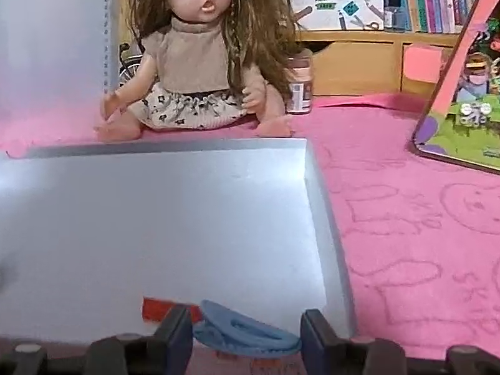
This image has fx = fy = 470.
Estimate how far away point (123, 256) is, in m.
0.294
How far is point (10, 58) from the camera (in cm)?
51.7
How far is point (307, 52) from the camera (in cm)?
51.3
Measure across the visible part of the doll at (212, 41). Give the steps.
Actual size ≈ 18.8 cm
Edge pixels: (134, 33), (299, 51)
Size in the image = sqrt((299 - 134)^2 + (51 - 33)^2) = 166 px
